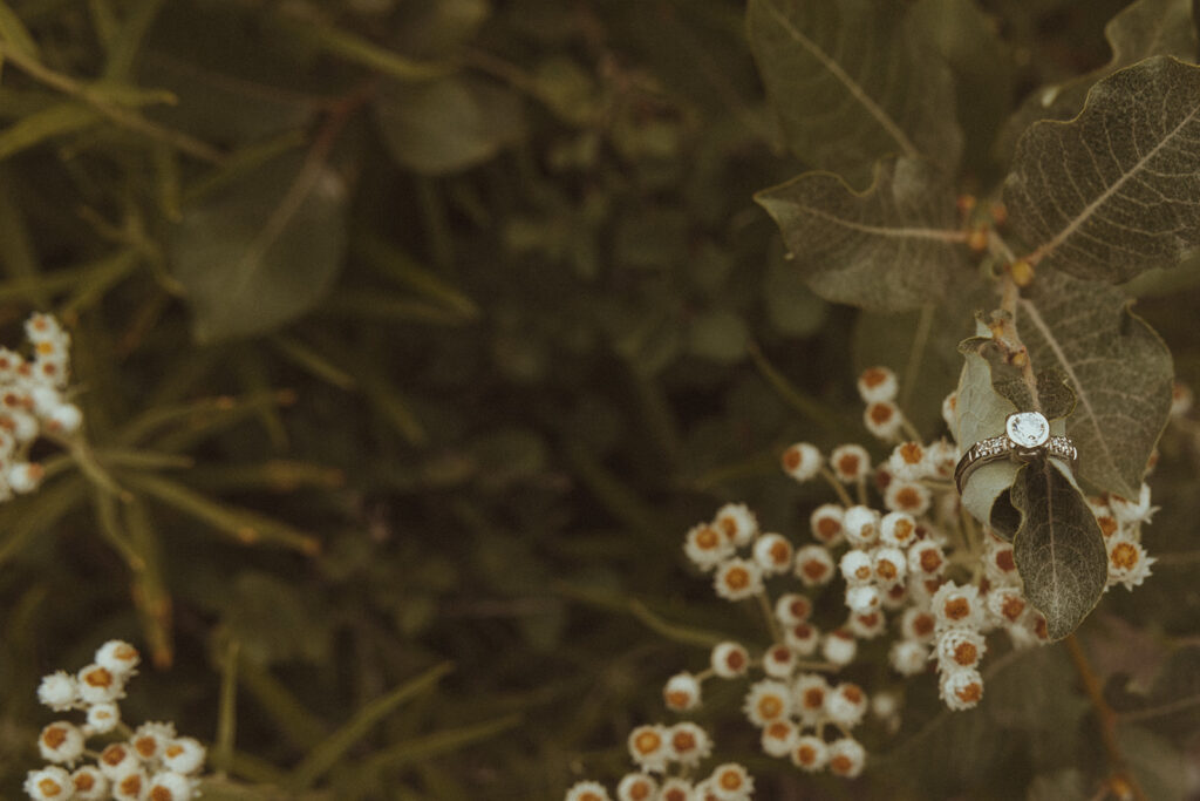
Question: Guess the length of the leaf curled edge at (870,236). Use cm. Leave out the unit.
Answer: 3.8

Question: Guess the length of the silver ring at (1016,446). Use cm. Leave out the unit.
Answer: 1.7

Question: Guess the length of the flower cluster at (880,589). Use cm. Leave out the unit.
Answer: 13.6

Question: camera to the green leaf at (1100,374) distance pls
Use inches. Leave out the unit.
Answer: 8.4

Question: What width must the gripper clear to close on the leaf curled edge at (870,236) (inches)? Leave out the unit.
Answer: 1.0

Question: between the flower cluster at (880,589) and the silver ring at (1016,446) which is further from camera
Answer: flower cluster

